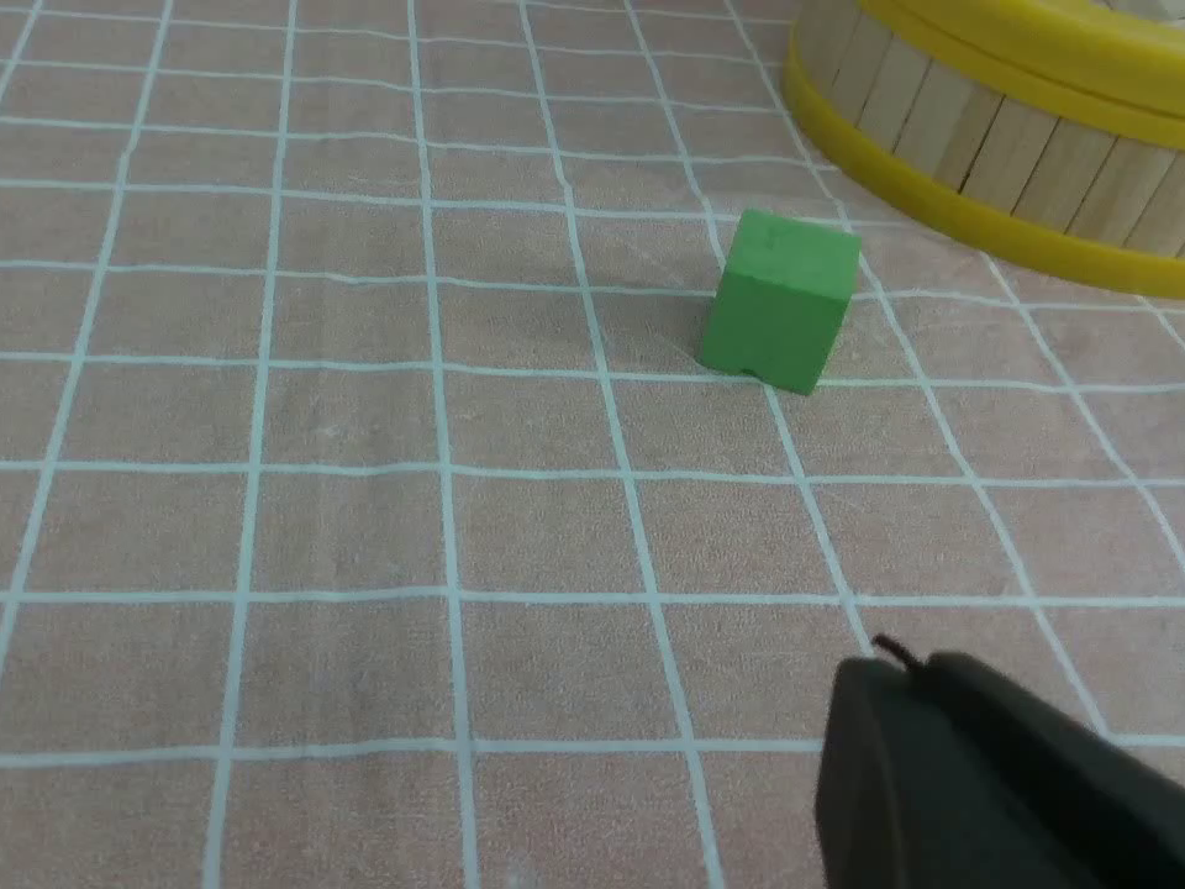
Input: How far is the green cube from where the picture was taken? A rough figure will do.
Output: 12in
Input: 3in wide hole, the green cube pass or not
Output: Yep
